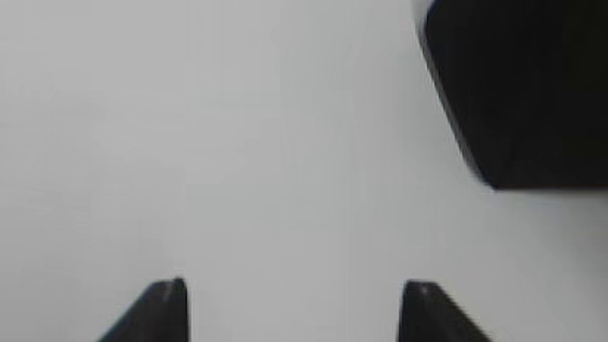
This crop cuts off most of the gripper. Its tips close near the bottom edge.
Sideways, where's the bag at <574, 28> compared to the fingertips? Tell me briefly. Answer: Around 5.2 inches right.
